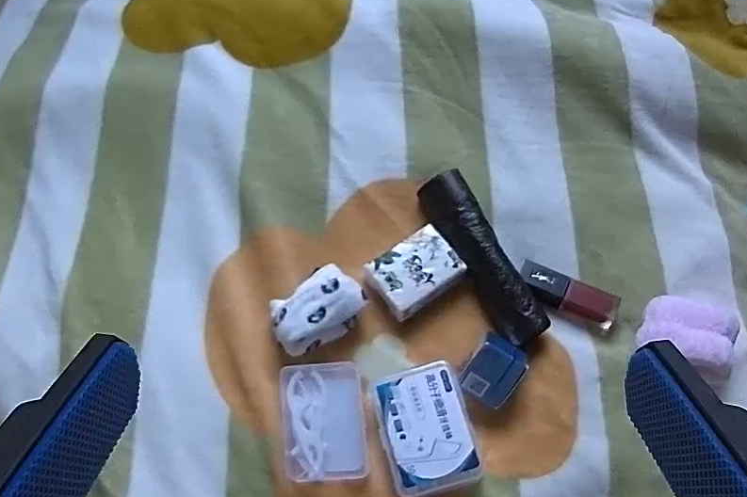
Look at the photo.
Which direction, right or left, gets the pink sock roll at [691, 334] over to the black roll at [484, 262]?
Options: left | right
left
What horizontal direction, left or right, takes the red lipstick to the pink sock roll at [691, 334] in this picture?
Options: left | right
right
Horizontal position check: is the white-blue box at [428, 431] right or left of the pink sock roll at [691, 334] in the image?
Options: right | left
left
